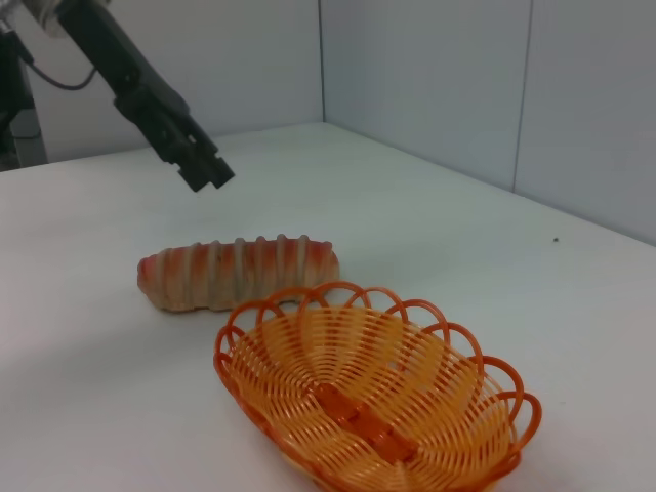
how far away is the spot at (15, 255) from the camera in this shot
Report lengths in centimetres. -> 55.4 centimetres.
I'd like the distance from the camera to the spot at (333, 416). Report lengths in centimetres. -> 32.5 centimetres.
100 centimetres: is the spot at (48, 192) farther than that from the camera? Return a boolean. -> False
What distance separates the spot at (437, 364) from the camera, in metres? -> 0.335 metres.
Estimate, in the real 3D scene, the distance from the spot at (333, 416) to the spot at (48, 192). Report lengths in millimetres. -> 538 millimetres.
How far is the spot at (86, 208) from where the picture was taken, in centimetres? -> 66.5 centimetres.
